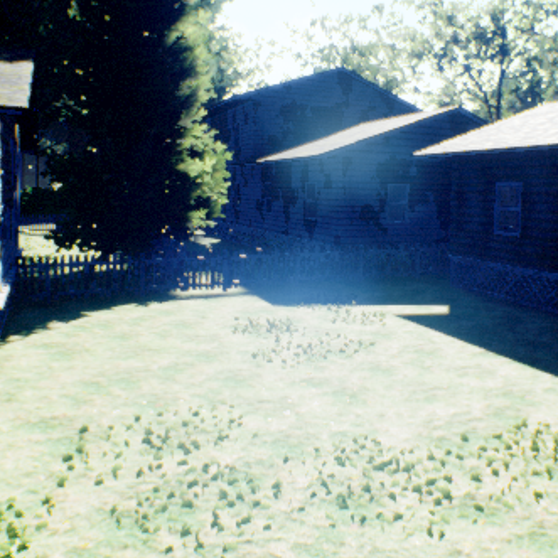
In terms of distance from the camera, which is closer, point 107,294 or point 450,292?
point 107,294

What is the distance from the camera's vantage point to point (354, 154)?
20.0m

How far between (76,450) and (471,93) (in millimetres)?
45974

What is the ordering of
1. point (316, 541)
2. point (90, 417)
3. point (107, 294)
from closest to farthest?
point (316, 541) → point (90, 417) → point (107, 294)

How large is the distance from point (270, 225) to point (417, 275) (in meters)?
9.14

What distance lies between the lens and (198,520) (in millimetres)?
5679

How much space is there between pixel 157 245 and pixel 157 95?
577 cm

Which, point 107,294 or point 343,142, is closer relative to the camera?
point 107,294

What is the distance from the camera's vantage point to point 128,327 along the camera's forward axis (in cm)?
1295

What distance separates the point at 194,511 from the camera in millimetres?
5797

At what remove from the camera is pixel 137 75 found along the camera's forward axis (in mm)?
18484

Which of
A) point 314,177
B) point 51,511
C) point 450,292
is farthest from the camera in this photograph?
point 314,177

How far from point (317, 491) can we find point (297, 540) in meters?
0.85

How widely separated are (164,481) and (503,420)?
4722 millimetres

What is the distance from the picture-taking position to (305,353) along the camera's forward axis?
1095 cm

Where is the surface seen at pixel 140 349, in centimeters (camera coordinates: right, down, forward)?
(-273, 134, 1126)

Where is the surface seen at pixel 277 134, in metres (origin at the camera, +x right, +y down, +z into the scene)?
(-0.05, -8.12, 29.16)

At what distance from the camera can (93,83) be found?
60.2 ft

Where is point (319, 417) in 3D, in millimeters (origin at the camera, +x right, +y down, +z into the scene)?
(609, 1938, 8002)

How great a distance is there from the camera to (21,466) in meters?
6.78

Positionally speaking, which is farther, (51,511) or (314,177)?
(314,177)

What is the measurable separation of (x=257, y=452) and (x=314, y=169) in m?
16.5

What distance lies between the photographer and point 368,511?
5.74 m
